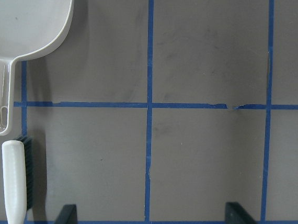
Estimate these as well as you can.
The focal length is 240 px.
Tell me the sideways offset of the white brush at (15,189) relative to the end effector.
8.7 in left.
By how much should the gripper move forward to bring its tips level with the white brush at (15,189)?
10.4 in or so.
